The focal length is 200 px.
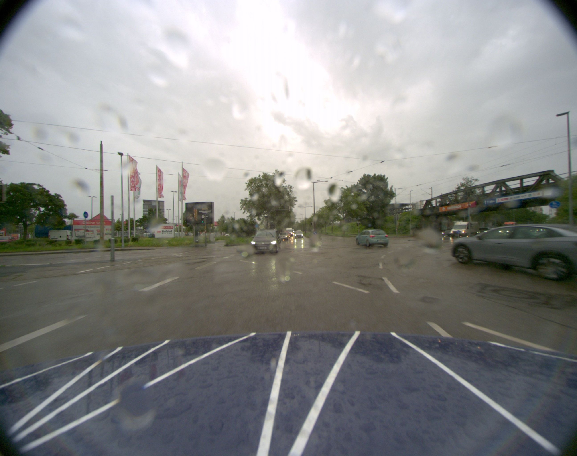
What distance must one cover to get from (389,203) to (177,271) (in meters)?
56.0

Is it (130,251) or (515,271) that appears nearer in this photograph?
(515,271)

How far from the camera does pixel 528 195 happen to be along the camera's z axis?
2692cm

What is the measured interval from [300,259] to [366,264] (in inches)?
134

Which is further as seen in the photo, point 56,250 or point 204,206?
point 204,206

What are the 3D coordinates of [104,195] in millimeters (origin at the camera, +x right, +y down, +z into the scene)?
(-18051, -3394, 19711)

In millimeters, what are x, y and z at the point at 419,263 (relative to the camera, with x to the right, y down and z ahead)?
(5804, 1502, 9071)

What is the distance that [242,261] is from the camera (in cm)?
1044

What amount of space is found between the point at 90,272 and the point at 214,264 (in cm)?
469

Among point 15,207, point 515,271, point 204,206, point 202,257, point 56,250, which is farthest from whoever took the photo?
point 15,207

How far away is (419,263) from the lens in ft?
30.6

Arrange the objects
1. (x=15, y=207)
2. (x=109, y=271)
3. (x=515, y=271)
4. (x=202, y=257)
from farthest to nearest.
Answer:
1. (x=15, y=207)
2. (x=202, y=257)
3. (x=109, y=271)
4. (x=515, y=271)

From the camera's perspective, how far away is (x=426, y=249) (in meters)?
15.5

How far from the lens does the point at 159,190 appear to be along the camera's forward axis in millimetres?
31641

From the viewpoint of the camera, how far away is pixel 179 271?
8229 mm

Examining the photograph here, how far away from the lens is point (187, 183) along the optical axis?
1231 inches

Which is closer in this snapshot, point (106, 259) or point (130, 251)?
point (106, 259)

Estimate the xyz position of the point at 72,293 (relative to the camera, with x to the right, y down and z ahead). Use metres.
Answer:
(-6.02, 1.75, 5.60)

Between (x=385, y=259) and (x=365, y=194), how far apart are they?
4845 centimetres

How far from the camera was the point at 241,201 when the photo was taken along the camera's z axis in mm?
38020

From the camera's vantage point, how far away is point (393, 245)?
16.0 meters

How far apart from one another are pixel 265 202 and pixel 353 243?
26.4m

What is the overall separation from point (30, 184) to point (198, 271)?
3844cm
